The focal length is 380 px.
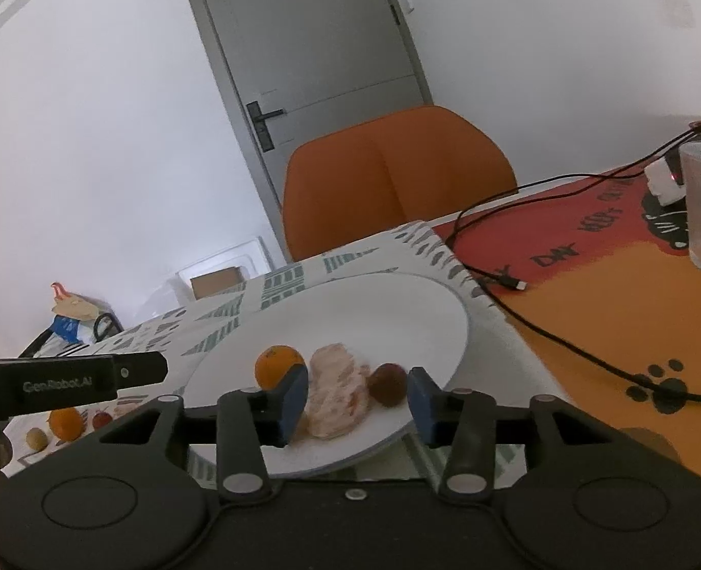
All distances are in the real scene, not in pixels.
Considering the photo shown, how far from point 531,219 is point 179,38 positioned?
1.701 meters

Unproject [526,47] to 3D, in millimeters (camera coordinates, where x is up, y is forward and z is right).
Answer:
(619, 774, 458)

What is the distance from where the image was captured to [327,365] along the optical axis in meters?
0.261

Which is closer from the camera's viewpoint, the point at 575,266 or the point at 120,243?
the point at 575,266

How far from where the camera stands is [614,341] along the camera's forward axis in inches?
8.18

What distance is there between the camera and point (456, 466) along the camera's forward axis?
6.1 cm

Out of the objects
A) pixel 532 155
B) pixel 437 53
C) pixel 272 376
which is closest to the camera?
pixel 272 376

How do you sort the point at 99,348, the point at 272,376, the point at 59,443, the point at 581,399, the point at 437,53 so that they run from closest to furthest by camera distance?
the point at 581,399 < the point at 272,376 < the point at 59,443 < the point at 99,348 < the point at 437,53

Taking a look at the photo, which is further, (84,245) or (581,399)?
(84,245)

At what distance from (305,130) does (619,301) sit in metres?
1.552

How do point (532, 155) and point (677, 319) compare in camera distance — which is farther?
point (532, 155)

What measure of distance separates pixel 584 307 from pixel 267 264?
1.602 m

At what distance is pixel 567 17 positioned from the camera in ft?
1.866

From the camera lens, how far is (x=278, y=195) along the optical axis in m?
1.659

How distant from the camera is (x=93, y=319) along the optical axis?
159.9 cm

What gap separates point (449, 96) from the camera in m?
1.393

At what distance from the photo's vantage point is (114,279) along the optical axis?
1.700 metres

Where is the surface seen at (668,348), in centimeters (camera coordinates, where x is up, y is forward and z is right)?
(-4.1, 17.8, 20.3)

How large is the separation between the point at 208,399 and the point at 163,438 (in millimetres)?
203

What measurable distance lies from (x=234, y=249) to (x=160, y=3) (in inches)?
50.38

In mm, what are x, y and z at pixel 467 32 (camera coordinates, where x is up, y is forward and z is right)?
(835, 1014, 382)

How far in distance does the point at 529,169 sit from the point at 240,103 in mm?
1206

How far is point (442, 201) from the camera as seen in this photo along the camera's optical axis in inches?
29.85
